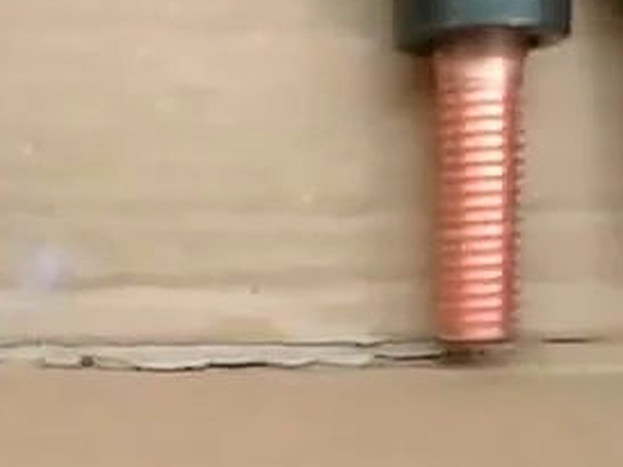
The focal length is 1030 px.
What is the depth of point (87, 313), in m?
0.115
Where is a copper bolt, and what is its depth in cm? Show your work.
Position in the image: (478, 67)
Endpoints: (480, 30), (480, 351)
Apparent size = 351 − 30 = 321 px
Real size ≈ 3.2 cm
Distance = focal length × real size ÷ apparent size = 1030 × 3.2 ÷ 321 = 10.3 cm
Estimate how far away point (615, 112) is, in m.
0.114
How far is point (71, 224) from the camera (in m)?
0.114
